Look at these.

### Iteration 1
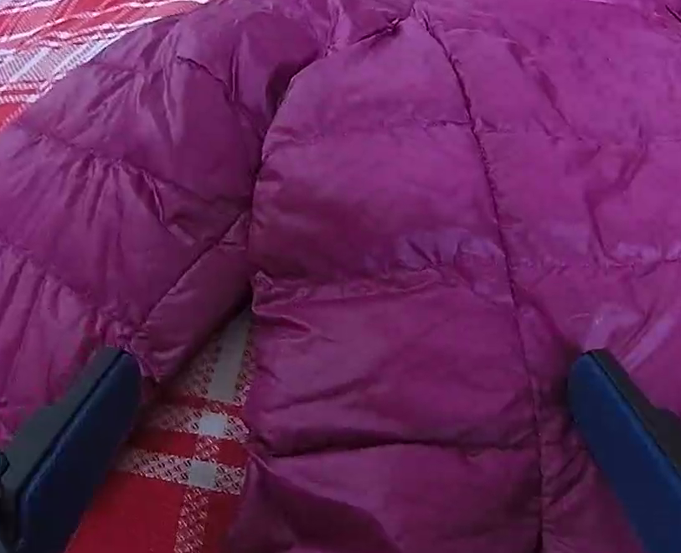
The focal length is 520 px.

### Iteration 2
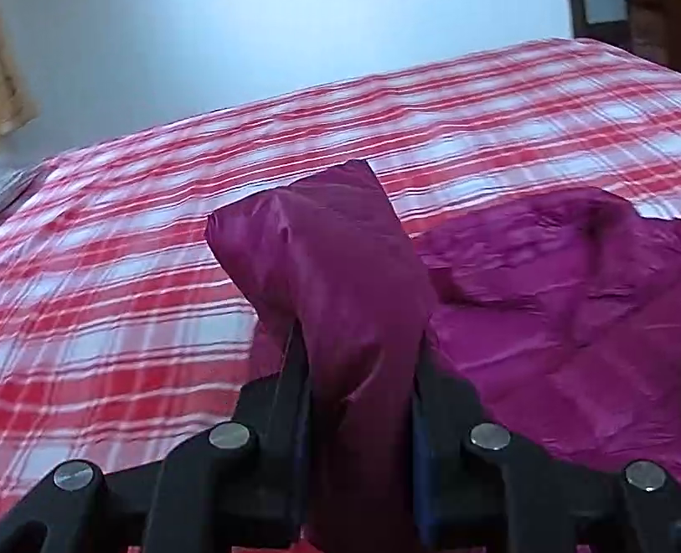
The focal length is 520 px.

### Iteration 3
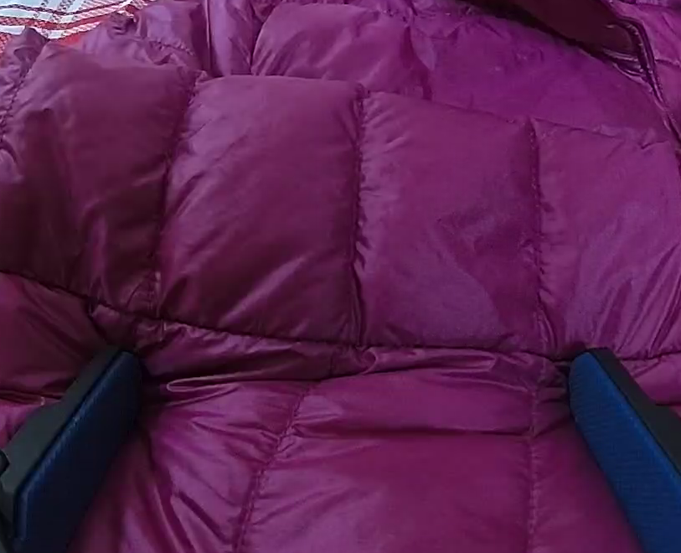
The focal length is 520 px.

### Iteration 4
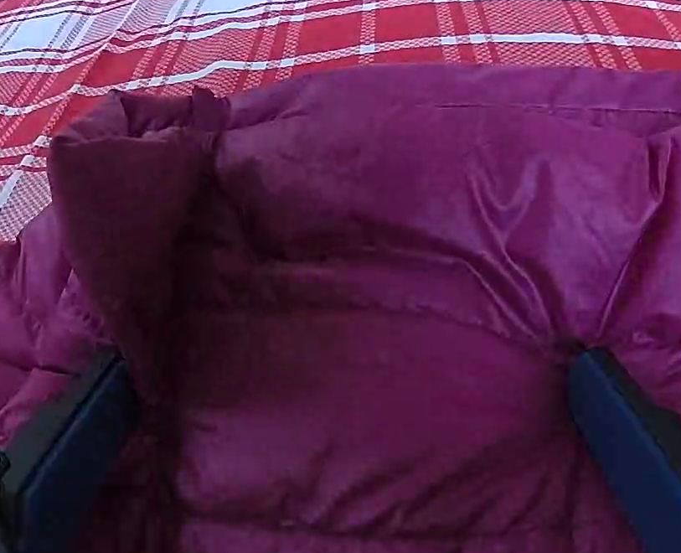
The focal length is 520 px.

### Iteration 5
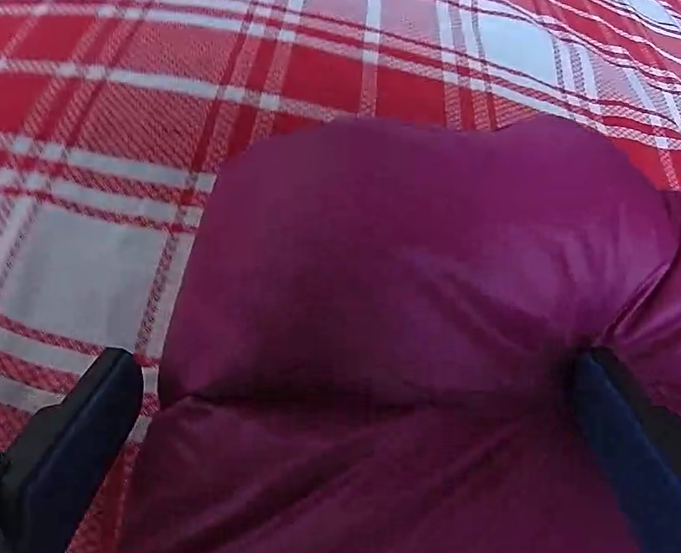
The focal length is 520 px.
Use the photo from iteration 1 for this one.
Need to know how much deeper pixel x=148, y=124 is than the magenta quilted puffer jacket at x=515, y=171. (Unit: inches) Around 1.4 inches
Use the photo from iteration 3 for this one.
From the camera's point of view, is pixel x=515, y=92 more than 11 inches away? No
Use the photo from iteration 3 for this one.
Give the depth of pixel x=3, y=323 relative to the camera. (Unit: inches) Around 3.6 inches
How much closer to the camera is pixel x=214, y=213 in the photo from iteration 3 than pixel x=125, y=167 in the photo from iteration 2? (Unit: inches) 37.9 inches
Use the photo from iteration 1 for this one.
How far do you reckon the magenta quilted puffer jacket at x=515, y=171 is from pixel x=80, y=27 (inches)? Around 12.1 inches
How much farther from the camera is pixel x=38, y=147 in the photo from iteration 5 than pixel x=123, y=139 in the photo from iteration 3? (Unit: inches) 2.0 inches
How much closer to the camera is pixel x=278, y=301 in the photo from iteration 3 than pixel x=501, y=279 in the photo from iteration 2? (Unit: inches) 13.9 inches
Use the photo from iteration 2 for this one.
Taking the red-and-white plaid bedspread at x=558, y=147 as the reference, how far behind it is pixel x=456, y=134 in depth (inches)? Around 4.7 inches
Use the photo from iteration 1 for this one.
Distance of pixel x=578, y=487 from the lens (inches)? Around 3.4 inches
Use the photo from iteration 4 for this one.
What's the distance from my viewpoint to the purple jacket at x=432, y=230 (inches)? Around 4.2 inches
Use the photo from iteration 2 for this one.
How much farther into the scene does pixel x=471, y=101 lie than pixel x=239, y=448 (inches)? Around 34.2 inches
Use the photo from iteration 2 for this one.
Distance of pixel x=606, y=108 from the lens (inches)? Around 29.9 inches
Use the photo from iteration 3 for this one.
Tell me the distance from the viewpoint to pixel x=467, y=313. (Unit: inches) Around 4.0 inches
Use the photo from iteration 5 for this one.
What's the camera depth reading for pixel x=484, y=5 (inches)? Around 10.1 inches
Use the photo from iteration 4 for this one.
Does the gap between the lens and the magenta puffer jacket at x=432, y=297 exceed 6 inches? No
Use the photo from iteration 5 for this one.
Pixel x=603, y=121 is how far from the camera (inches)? Around 9.1 inches
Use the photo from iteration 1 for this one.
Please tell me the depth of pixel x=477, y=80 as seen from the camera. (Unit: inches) Around 5.8 inches
